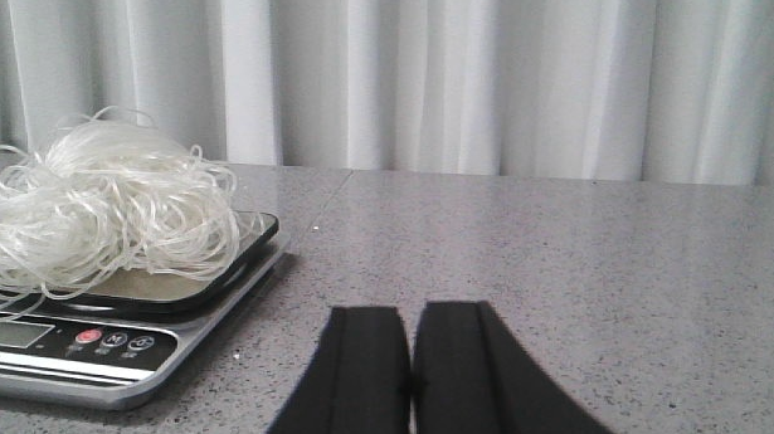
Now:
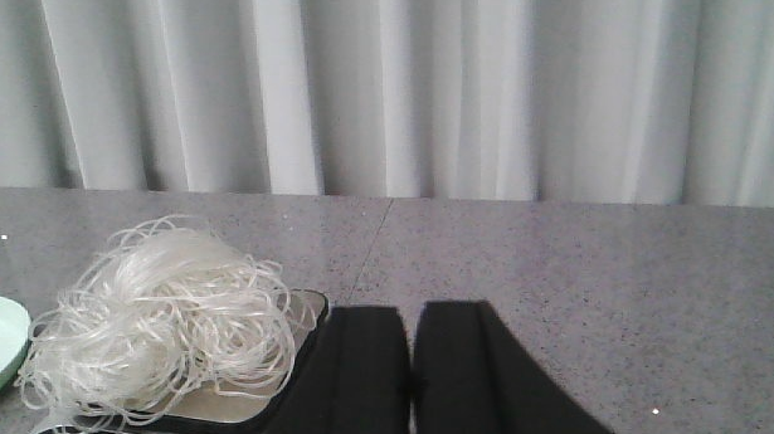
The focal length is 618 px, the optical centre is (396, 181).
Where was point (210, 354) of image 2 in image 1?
[146, 232]
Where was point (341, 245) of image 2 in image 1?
[297, 200]
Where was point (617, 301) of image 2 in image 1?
[577, 246]
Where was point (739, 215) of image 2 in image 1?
[696, 192]
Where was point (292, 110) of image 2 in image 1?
[254, 74]
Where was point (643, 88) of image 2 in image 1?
[604, 63]
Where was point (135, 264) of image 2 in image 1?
[71, 141]
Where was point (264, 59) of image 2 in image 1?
[229, 21]
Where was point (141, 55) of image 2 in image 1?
[101, 15]
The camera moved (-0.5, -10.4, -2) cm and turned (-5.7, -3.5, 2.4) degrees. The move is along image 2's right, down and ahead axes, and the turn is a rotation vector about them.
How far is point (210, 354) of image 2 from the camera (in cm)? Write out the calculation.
Match in image 1: (146, 232)
Lens distortion: small
Corrected for the turn = (146, 232) rotated by (5.7, 3.5, -2.4) degrees = (191, 179)
Parallax in y = 179 - 354 = -175 px
Pixels from centre = 179 - 181 = -2 px
Depth = (focal length * move down - pixels from centre * move ahead) / parallax = (618 * (-10.4) - (-2) * (-2)) / (-175) = (-6427.2 - 4) / (-175) = -6431.2 / (-175) = 36.7 cm
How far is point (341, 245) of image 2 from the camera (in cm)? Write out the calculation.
Match in image 1: (297, 200)
Lens distortion: small
Corrected for the turn = (297, 200) rotated by (5.7, 3.5, -2.4) degrees = (335, 142)
Parallax in y = 142 - 245 = -103 px
Pixels from centre = 142 - 181 = -39 px
Depth = (focal length * move down - pixels from centre * move ahead) / parallax = (618 * (-10.4) - (-39) * (-2)) / (-103) = (-6427.2 - 78) / (-103) = -6505.2 / (-103) = 63.2 cm
